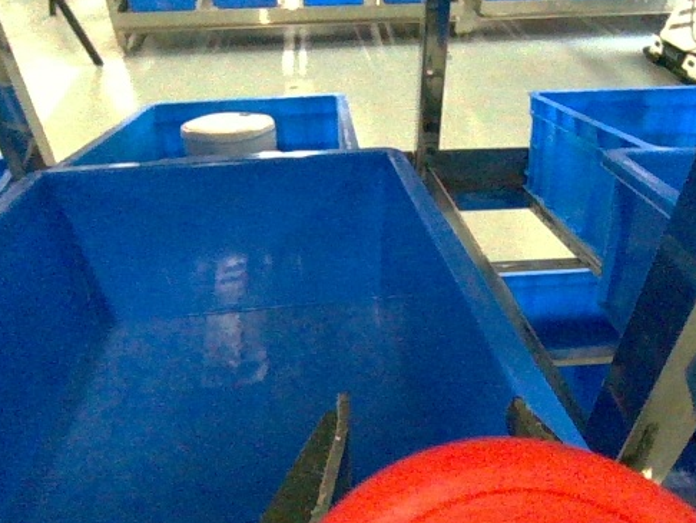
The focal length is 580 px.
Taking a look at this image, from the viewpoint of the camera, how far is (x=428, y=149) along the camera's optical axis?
99.9cm

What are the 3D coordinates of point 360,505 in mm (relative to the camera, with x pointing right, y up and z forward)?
(2, -32, 74)

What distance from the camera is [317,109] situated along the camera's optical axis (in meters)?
0.986

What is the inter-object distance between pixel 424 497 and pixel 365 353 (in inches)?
19.58

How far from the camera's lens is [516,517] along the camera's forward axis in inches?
2.64

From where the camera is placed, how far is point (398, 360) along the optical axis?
542mm

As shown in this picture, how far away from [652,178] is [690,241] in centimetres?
29.4

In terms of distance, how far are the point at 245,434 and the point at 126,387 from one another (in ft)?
0.439

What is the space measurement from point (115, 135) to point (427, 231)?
0.547m

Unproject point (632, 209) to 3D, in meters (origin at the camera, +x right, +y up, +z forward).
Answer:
(0.274, 0.050, 0.549)

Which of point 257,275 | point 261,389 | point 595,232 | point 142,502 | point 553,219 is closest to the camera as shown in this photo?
point 142,502

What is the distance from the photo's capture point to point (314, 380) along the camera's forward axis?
53.6 cm

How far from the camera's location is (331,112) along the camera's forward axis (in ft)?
3.230

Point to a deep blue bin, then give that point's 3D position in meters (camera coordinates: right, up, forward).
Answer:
(219, 377), at (-0.121, -0.110, 0.545)

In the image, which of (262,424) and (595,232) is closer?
(262,424)

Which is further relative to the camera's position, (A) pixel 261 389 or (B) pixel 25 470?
(A) pixel 261 389

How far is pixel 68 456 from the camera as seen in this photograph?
0.469m

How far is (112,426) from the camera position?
0.498m
